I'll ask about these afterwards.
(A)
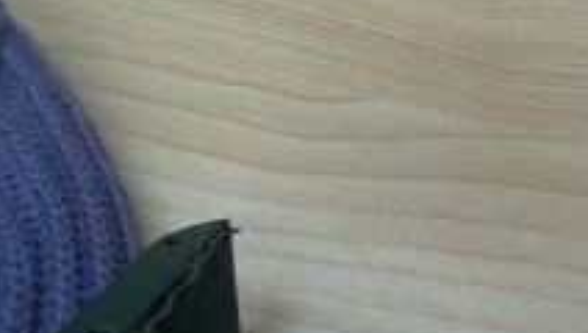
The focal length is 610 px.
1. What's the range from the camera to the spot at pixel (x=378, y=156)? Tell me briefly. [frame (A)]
12.0 centimetres or so.
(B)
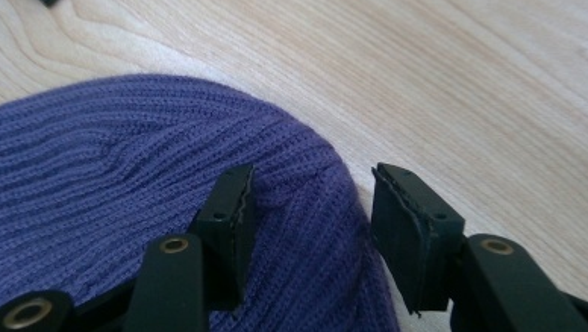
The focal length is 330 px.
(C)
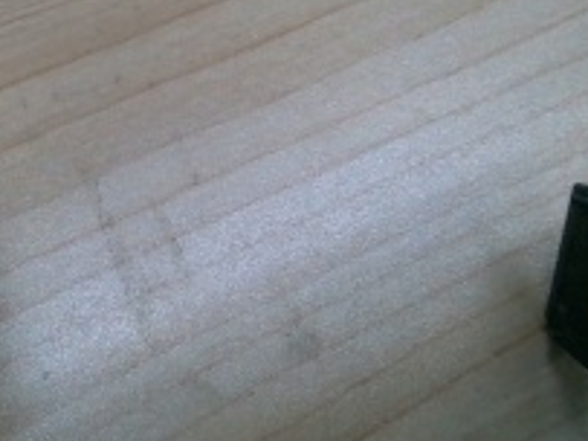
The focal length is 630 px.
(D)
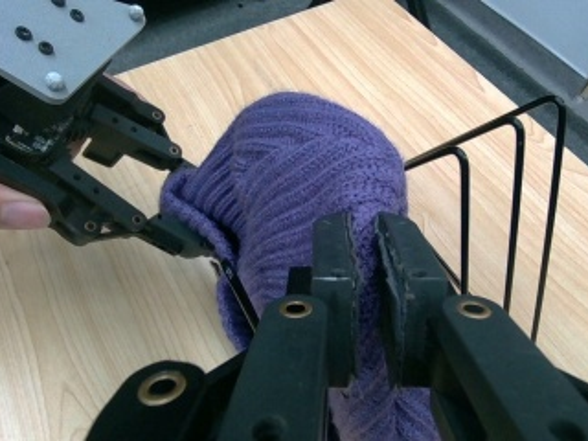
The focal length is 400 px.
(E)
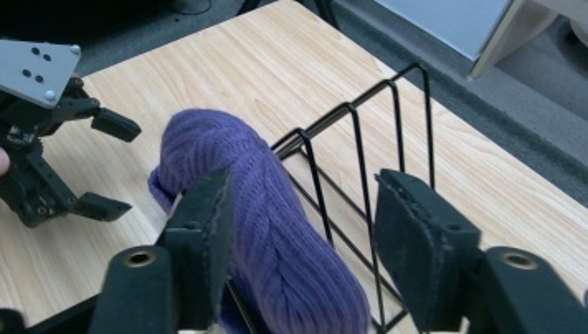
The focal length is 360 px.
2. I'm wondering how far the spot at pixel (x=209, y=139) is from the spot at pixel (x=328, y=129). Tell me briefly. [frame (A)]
Looks like 2.4 centimetres.
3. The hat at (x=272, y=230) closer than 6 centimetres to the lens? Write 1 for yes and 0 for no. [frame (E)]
0
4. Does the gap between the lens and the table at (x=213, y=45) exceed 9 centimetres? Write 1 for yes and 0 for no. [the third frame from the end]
1
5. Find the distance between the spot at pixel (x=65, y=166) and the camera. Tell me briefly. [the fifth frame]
Somewhere near 36.1 centimetres.
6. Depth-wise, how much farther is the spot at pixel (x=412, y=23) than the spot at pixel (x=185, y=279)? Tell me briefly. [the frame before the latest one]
About 15.4 centimetres.
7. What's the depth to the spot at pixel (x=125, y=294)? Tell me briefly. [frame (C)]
9.8 centimetres, roughly.
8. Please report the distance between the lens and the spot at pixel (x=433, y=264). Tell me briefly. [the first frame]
Estimated at 10.5 centimetres.
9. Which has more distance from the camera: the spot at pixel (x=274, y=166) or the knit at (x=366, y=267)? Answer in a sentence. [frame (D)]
The spot at pixel (x=274, y=166) is the farther one.
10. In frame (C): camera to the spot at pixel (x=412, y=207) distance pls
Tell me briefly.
Depth: 11.0 centimetres.
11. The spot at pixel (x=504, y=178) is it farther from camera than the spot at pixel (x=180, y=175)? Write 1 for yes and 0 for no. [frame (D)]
1
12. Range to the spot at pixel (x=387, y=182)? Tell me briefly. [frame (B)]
Around 9.0 centimetres.
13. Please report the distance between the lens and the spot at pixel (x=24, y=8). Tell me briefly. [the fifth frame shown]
Around 121.2 centimetres.
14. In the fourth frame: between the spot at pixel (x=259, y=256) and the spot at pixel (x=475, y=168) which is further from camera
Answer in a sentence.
The spot at pixel (x=475, y=168) sits farther back.
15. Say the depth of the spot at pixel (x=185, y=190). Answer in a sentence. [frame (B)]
The spot at pixel (x=185, y=190) sits about 11.0 centimetres away.
